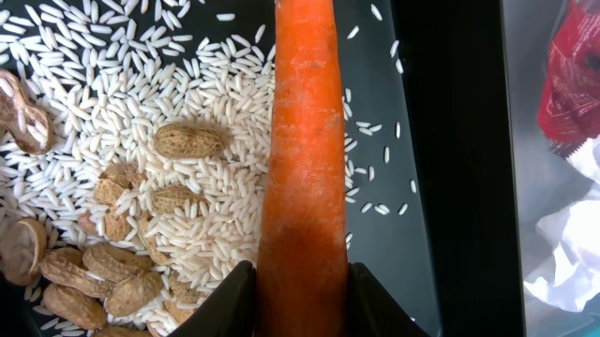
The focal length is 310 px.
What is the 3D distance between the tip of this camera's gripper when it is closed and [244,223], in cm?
3.2

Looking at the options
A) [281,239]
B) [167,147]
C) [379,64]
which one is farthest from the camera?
[379,64]

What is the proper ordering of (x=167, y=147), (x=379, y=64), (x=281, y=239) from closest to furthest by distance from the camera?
(x=281, y=239) < (x=167, y=147) < (x=379, y=64)

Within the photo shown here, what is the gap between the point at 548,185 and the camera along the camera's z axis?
0.487ft

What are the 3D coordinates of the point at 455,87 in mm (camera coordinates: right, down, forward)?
(57, -30, 111)

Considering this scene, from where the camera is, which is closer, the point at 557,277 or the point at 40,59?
the point at 40,59

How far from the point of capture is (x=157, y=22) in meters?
0.104

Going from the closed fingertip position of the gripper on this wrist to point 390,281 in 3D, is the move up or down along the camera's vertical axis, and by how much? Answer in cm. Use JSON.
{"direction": "down", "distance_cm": 2.1}

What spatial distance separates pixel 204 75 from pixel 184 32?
0.053ft

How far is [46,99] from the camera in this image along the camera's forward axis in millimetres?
99

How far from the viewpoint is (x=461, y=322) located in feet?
0.488

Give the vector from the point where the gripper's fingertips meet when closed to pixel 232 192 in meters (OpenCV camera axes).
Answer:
(-0.024, -0.025, 0.019)

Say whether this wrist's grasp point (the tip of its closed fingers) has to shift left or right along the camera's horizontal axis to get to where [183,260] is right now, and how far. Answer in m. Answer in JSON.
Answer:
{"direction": "left", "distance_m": 0.041}

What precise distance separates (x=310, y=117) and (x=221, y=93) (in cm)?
4.5

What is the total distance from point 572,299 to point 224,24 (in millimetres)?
191

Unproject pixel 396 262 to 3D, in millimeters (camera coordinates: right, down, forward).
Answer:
(46, 45, 147)

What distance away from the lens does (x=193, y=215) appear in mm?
109

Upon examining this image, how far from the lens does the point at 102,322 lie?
0.367 feet

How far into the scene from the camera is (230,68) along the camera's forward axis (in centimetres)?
11.2

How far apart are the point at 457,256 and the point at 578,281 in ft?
0.184

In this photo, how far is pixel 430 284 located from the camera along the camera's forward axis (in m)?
0.155

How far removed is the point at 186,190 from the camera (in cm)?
10.9

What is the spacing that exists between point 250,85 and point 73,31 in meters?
0.059

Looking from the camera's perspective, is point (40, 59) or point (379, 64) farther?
point (379, 64)

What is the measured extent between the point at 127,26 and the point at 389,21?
0.324ft

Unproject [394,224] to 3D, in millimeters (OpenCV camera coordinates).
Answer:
(44, 26, 143)
